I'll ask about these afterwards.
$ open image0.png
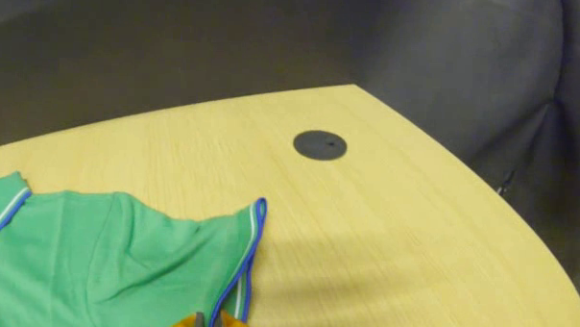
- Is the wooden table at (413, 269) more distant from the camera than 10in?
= No.
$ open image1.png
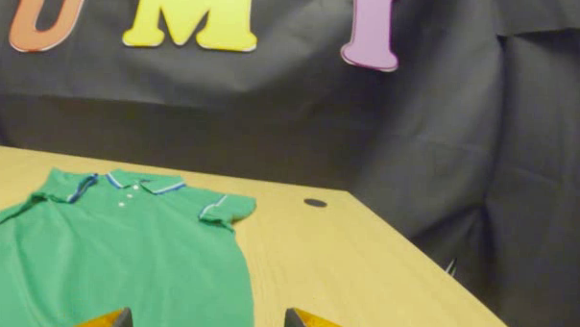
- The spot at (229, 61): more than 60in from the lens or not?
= No.
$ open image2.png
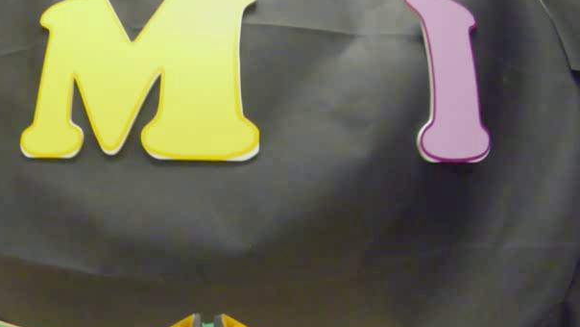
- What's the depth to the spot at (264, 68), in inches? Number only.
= 15.2
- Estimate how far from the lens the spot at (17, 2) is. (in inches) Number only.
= 12.9
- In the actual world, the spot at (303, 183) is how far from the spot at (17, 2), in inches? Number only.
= 25.1
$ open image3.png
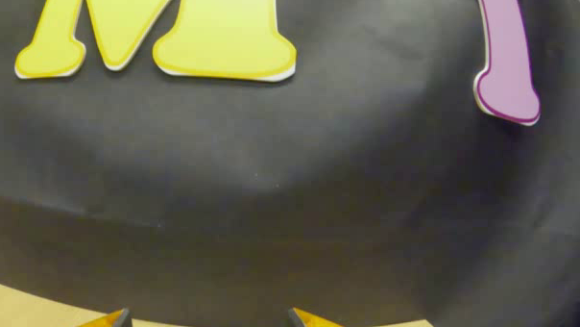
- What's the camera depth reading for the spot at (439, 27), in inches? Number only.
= 12.0
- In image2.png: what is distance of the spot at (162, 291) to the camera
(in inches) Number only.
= 13.6
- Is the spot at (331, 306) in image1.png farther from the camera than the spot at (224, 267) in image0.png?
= Yes.
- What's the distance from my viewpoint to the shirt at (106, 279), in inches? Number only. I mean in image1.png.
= 10.1
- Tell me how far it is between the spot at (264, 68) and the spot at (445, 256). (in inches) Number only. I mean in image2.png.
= 16.8
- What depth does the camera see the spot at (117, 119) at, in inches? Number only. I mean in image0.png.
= 13.5
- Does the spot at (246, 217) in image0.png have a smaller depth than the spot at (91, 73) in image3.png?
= Yes.
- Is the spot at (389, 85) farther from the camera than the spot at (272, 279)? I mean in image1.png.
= Yes.
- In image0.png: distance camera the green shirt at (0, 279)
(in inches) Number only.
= 5.1
